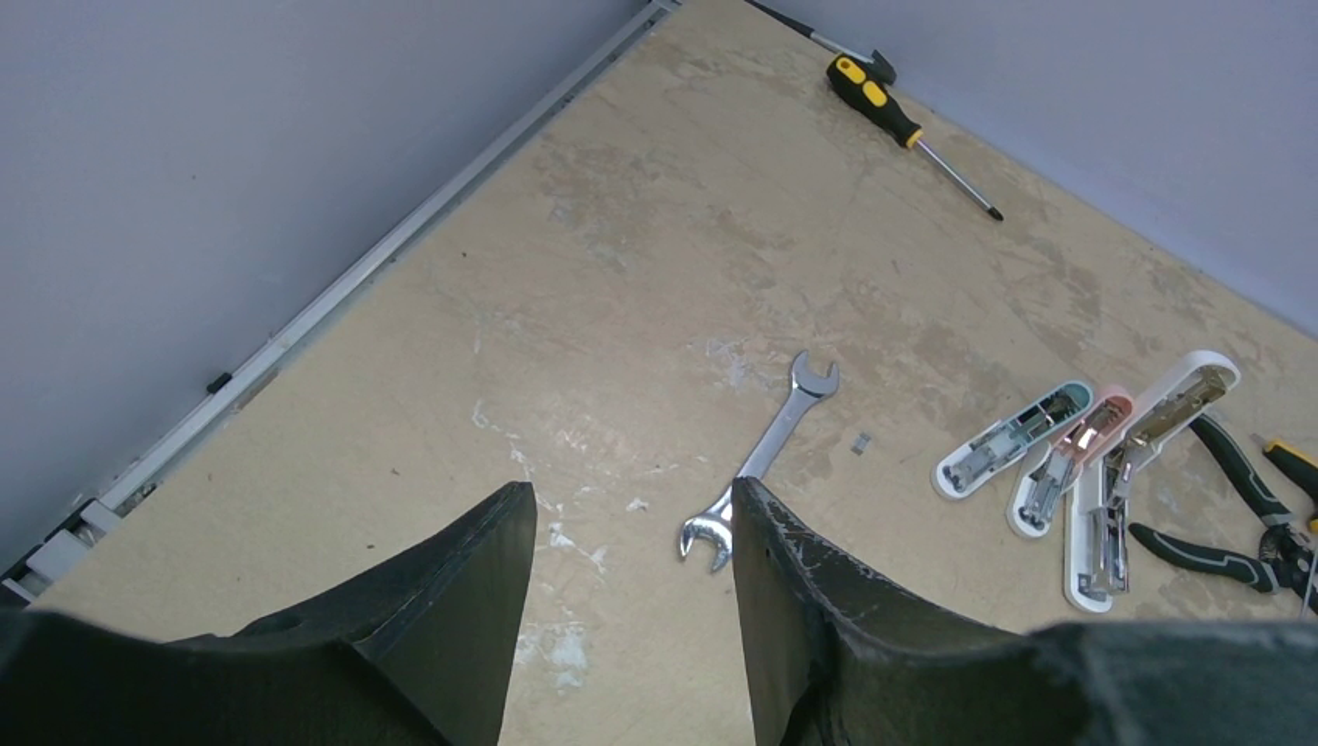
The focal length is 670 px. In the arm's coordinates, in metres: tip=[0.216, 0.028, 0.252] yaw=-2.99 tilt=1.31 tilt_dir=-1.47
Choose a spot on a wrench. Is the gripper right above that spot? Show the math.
Wrench: pixel (706, 527)
Spot straight below the gripper: (568, 626)
Error right in the picture ≈ 0.077 m
Error up in the picture ≈ 0.057 m
Picture right, in the arm's axes = (cos(yaw), sin(yaw)) = (cos(-2.99), sin(-2.99)) = (-0.989, -0.151)
Picture up, in the arm's axes = (-sin(yaw), cos(yaw)) = (0.151, -0.989)
Move = error right · picture right + error up · picture up = 0.077 · (-0.989, -0.151) + 0.057 · (0.151, -0.989) = (-0.068, -0.068) m
Target = tip + move = (0.216, 0.028) + (-0.068, -0.068) = (0.148, -0.040) m
Distance to move = √((-0.068)² + (-0.068)²) = 0.096 m
Lined up (within 0.02 m)? 0.096 ≥ 0.02, so no
